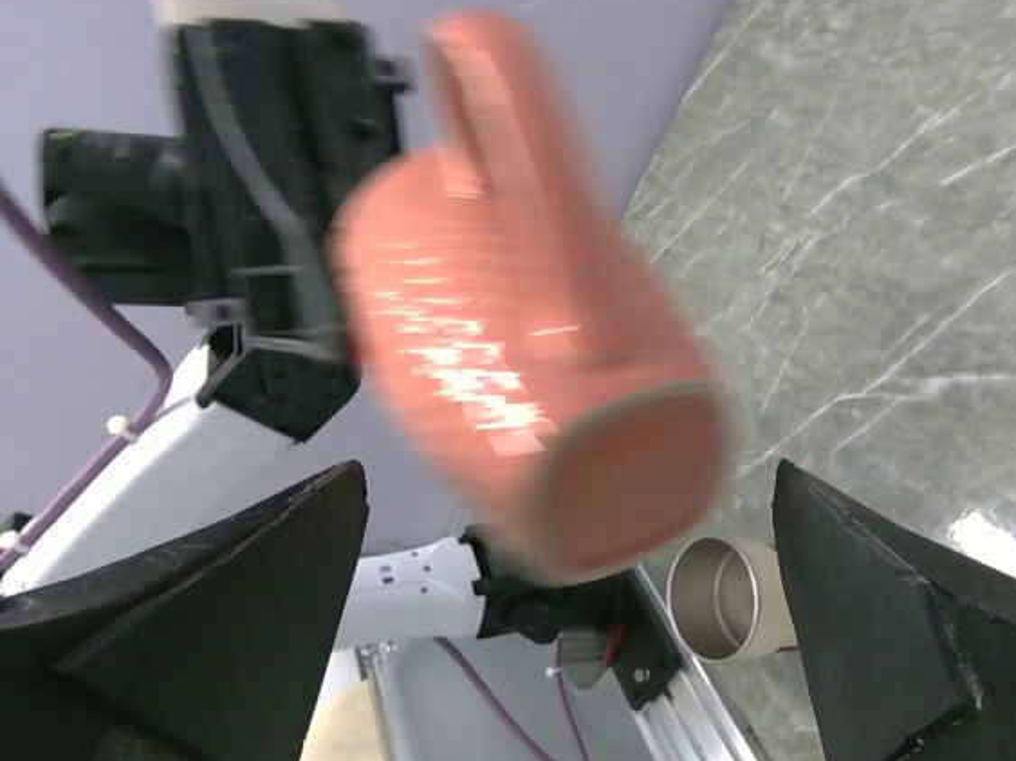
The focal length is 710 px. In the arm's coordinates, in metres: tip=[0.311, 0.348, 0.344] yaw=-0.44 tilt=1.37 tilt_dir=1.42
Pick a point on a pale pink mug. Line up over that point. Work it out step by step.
Pale pink mug: at (527, 347)
Going straight down, the gripper lands at: (565, 477)
Error right in the picture ≈ 0.013 m, after correcting for the viewing angle (in raw pixels, the point is left of the landing spot)
Error up in the picture ≈ 0.020 m
Picture right, in the arm's axes = (cos(yaw), sin(yaw)) = (cos(-0.44), sin(-0.44)) = (0.905, -0.426)
Picture up, in the arm's axes = (-sin(yaw), cos(yaw)) = (0.426, 0.905)
Move = error right × picture right + error up × picture up = 0.013 × (0.905, -0.426) + 0.020 × (0.426, 0.905) = (0.020, 0.013) m
New position = tip + move = (0.311, 0.348) + (0.020, 0.013) = (0.331, 0.361) m
Length of the move = √(0.020² + 0.013²) = 0.024 m
Lined up before the move (within 0.02 m)? 0.024 ≥ 0.02, so no
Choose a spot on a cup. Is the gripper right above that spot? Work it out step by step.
Cup: at (728, 608)
Going straight down, the gripper lands at: (565, 477)
Error right in the picture ≈ -0.231 m, after correcting for the viewing angle (in raw pixels, the point is right of the landing spot)
Error up in the picture ≈ -0.010 m
Picture right, in the arm's axes = (cos(yaw), sin(yaw)) = (cos(-0.44), sin(-0.44)) = (0.905, -0.426)
Picture up, in the arm's axes = (-sin(yaw), cos(yaw)) = (0.426, 0.905)
Move = error right × picture right + error up × picture up = -0.231 × (0.905, -0.426) + (-0.010) × (0.426, 0.905) = (-0.213, 0.089) m
New position = tip + move = (0.311, 0.348) + (-0.213, 0.089) = (0.098, 0.437) m
Length of the move = √((-0.213)² + 0.089²) = 0.231 m
Lined up (within 0.02 m)? 0.231 ≥ 0.02, so no
